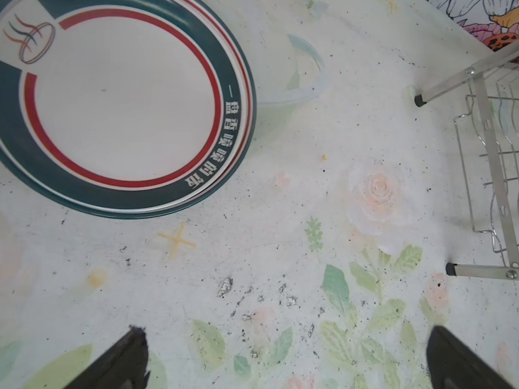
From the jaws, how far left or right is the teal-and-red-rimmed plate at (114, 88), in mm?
Something like 146 millimetres left.
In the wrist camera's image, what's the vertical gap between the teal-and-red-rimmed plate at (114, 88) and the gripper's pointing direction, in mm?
Roughly 46 millimetres up.
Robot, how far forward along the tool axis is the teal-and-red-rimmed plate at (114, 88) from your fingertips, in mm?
Something like 192 millimetres.
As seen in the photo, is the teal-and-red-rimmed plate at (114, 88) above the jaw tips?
Yes.
